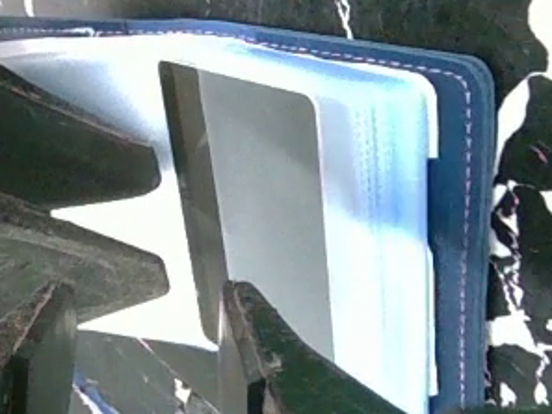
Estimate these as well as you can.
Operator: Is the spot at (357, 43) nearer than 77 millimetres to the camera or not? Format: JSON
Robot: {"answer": false}
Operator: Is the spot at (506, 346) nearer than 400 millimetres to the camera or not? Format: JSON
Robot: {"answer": true}
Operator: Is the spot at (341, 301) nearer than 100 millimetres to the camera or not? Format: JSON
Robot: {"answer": false}
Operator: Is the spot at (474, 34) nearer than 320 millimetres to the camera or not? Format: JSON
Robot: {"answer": true}
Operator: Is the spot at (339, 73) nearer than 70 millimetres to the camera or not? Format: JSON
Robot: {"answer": false}
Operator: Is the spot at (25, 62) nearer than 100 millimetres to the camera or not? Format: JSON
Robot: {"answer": false}
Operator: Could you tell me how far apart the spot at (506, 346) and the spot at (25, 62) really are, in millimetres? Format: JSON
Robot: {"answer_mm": 139}
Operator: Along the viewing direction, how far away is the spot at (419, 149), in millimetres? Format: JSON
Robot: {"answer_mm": 160}
